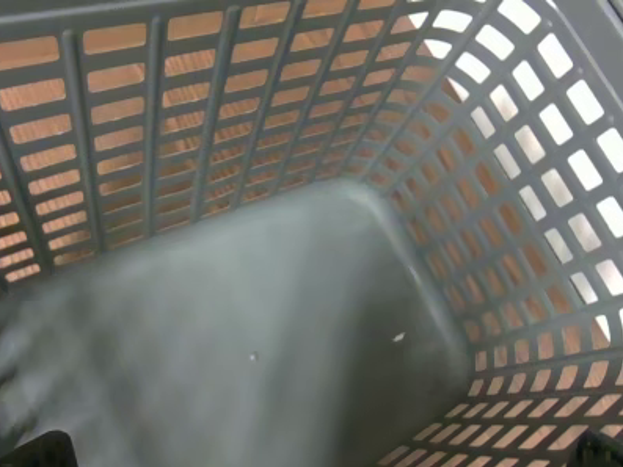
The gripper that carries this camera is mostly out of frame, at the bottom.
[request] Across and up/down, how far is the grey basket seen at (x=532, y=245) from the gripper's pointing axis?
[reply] right by 0.155 m / down by 0.065 m
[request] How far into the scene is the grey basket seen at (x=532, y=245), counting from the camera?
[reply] ~0.369 m
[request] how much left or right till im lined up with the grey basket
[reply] right by 0.155 m
